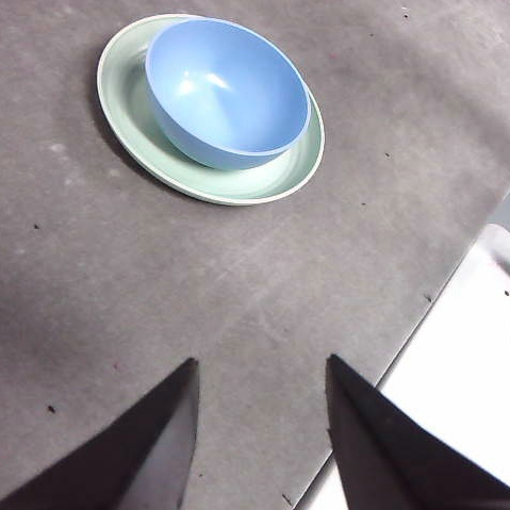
Find the gripper displacement, left-right and up-down in the camera view, that aligns it with the bowl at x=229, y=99.
left: 3.4 cm; up: 4.9 cm
How far ahead of the fingertips is the bowl, measured along the gripper's pointing direction?
36.4 cm
I'd like the distance from the camera to the plate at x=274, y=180.
42.7 cm
How far should the hand move laterally to line up with the plate?
right: 0.7 cm
